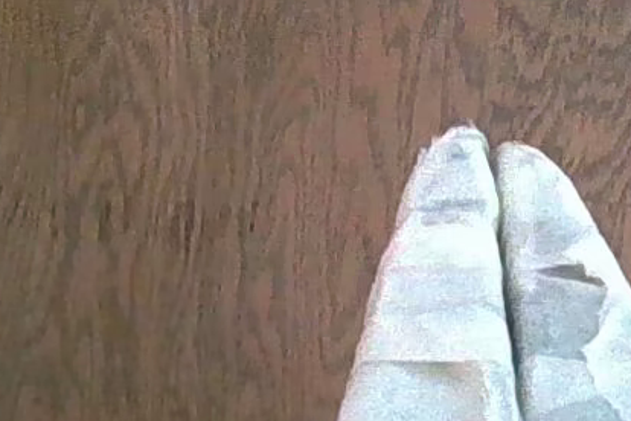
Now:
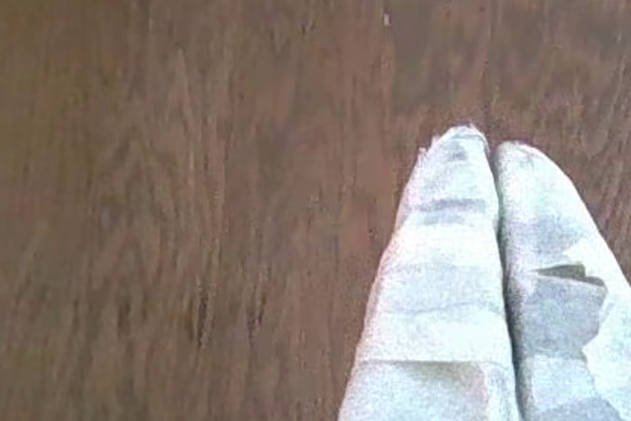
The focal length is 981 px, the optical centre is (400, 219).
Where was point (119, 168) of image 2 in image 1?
[93, 61]
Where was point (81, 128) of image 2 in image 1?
[49, 16]
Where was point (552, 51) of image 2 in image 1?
out of view
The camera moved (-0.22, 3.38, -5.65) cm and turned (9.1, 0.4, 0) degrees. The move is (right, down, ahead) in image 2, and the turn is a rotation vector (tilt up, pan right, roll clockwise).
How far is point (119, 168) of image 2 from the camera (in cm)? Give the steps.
Same point in image 1: (93, 61)
Lens distortion: small
With the camera's turn undone = (93, 61) rotated by (-9.1, -0.4, 0) degrees = (89, 218)
Shift in y = 218 − 168 = 50 px
Pixels from centre = 218 − 219 = -1 px
Depth = (focal length × move down − pixels from centre × move ahead) / shift = (981 × 3.38 − (-1) × (-5.65)) / 50 = (3315.78 − 5.65) / 50 = 3310.13 / 50 = 66.2 cm
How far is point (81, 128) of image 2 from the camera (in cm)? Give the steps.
Same point in image 1: (49, 16)
Lens distortion: small
With the camera's turn undone = (49, 16) rotated by (-9.1, -0.4, 0) degrees = (48, 174)
Shift in y = 174 − 128 = 46 px
Pixels from centre = 174 − 219 = -45 px
Depth = (focal length × move down − pixels from centre × move ahead) / shift = (981 × 3.38 − (-45) × (-5.65)) / 46 = (3315.78 − 254.25) / 46 = 3061.53 / 46 = 66.6 cm
